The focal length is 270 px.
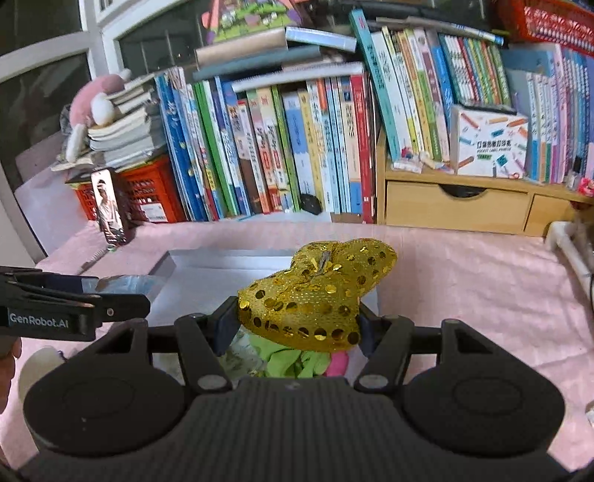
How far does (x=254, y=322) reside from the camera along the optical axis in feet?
0.40

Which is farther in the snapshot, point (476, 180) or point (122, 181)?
point (122, 181)

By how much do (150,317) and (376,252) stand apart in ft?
0.99

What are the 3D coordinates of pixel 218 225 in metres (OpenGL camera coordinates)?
(-0.136, 0.018, -0.489)

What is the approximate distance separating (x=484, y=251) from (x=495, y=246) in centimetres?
2.7

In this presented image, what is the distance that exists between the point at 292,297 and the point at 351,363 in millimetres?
153

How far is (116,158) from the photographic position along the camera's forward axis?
45.8cm

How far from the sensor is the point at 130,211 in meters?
0.53

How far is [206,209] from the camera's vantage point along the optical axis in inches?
20.11

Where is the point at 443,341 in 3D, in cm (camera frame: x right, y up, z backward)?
(4.5, -3.1, -6.9)

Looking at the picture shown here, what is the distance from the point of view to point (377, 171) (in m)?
0.38

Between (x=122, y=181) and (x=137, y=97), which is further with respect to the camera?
(x=122, y=181)

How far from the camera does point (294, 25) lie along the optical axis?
1.147 feet

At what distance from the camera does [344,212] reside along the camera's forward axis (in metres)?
0.47

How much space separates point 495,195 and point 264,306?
375 millimetres

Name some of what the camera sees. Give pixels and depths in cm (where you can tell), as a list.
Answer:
- green cloth (286,356): 19.4 cm
- pale bag (241,356)
- packet (123,283): 18.6 cm
- tray (208,267): 38.4 cm

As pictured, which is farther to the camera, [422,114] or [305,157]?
[305,157]

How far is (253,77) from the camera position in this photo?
37.5 cm
